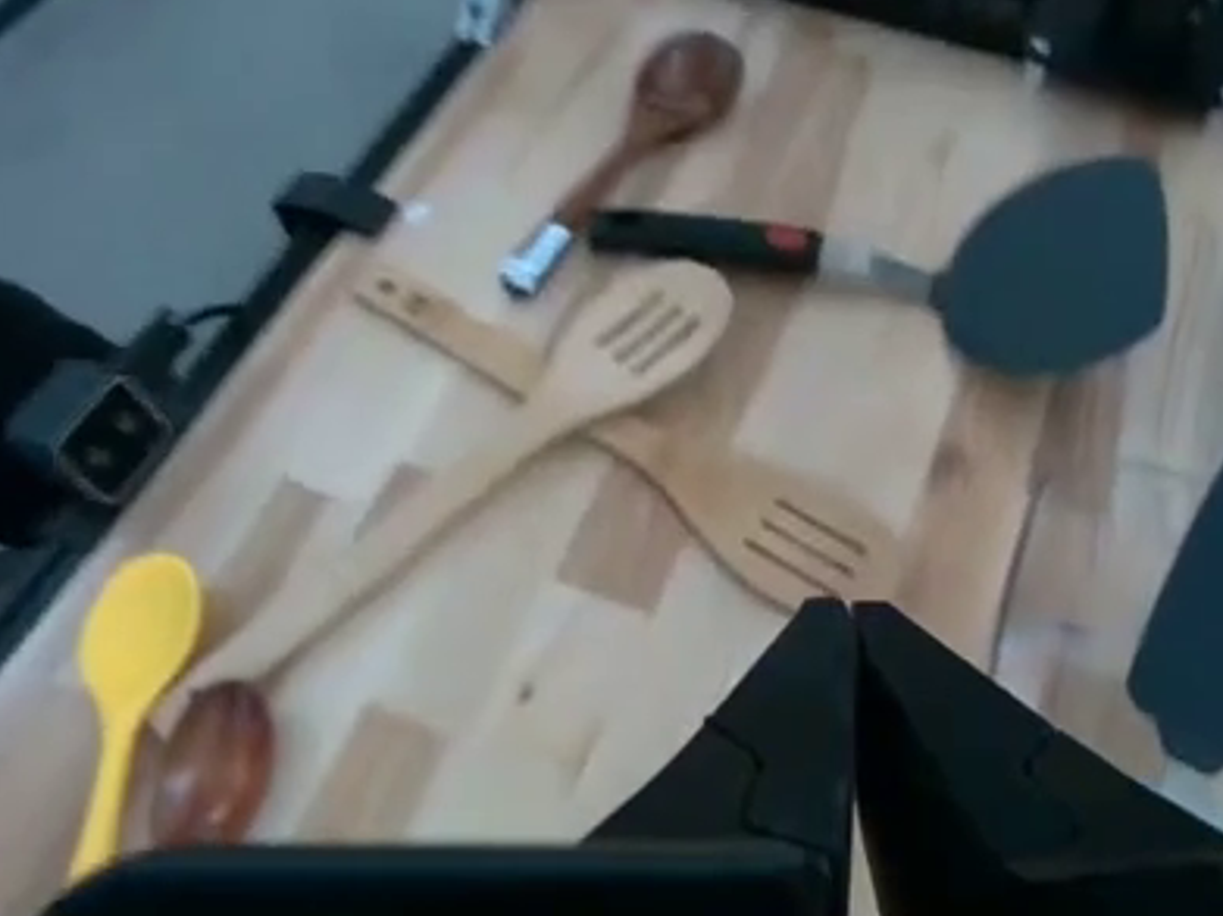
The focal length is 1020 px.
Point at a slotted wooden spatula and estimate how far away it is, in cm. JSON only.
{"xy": [645, 332], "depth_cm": 47.5}
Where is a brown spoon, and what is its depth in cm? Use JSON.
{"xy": [680, 98], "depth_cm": 55.7}
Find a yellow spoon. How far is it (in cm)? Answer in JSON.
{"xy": [139, 636], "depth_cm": 39.6}
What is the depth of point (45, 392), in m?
0.402
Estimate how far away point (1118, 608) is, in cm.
43.1
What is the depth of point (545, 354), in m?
0.485
